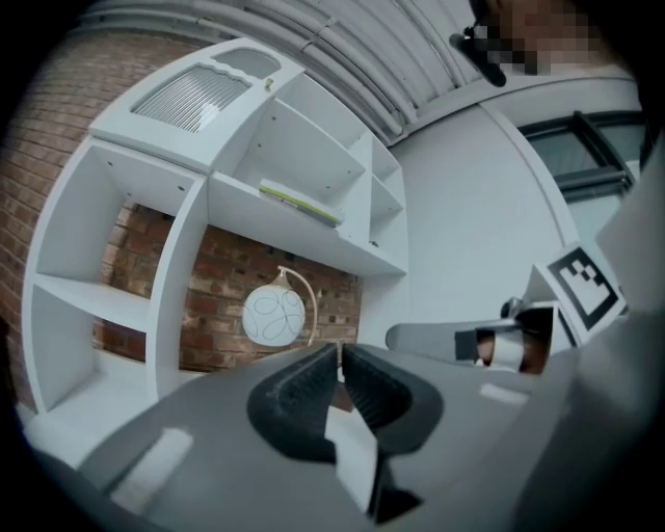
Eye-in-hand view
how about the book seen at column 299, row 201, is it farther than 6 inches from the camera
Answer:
Yes
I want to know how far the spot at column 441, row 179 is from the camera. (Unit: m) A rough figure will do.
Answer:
0.81 metres
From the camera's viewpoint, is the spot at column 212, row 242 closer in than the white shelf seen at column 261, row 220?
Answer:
No
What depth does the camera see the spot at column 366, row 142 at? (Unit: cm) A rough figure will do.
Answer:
59 centimetres
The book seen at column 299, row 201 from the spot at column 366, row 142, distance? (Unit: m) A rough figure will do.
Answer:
0.56 metres
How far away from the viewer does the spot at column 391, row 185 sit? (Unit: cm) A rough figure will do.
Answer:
78 centimetres
